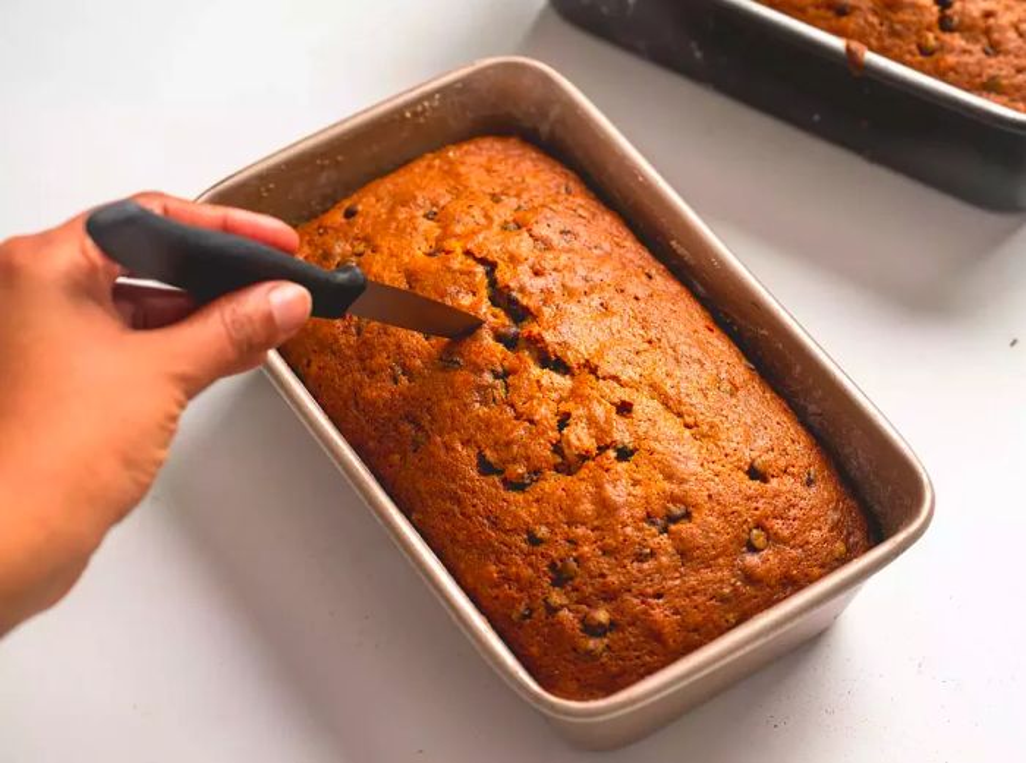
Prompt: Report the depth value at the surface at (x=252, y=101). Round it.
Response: Close to 72 centimetres.

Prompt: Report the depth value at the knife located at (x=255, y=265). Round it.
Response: Close to 49 centimetres.

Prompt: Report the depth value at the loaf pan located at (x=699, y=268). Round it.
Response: Close to 60 centimetres.

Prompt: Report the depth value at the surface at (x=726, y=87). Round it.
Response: Close to 69 centimetres.

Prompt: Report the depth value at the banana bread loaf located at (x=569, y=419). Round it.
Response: Close to 57 centimetres.

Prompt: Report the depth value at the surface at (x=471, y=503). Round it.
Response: Close to 57 centimetres.

